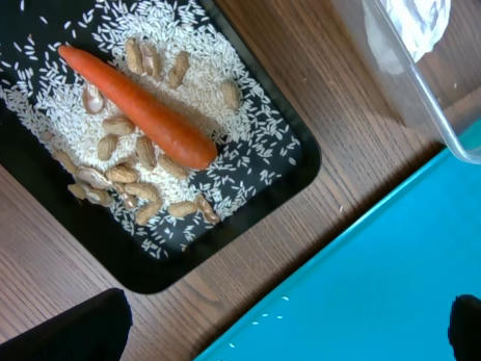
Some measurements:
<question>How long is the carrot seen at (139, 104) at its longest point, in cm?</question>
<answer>12.6 cm</answer>
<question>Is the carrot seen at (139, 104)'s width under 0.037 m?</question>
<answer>Yes</answer>
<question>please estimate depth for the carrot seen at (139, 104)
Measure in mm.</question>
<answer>245 mm</answer>
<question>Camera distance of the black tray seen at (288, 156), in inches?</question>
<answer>11.1 in</answer>
